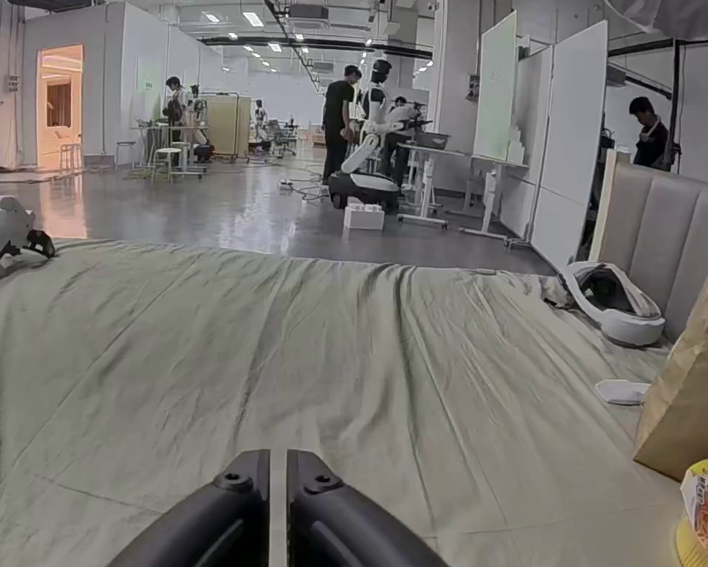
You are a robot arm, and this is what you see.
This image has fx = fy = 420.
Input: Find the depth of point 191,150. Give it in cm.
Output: 576 cm.
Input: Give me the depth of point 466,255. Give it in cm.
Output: It's 325 cm away.
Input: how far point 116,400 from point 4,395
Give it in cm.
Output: They're about 15 cm apart.
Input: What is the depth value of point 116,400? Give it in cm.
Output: Roughly 42 cm from the viewpoint.
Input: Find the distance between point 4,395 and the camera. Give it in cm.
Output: 37 cm, roughly.
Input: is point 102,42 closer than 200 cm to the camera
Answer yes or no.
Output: no
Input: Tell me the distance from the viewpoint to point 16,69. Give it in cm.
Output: Close to 507 cm.
